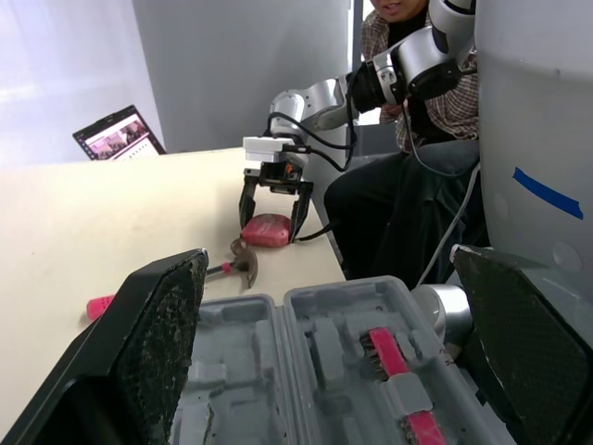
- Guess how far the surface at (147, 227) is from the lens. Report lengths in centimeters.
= 48.9
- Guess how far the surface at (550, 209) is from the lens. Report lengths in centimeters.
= 21.4
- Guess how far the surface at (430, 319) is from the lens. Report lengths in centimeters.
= 33.6
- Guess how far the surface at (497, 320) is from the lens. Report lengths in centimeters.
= 8.4
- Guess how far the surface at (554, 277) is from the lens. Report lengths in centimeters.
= 7.2
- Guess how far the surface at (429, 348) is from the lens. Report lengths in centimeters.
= 27.4
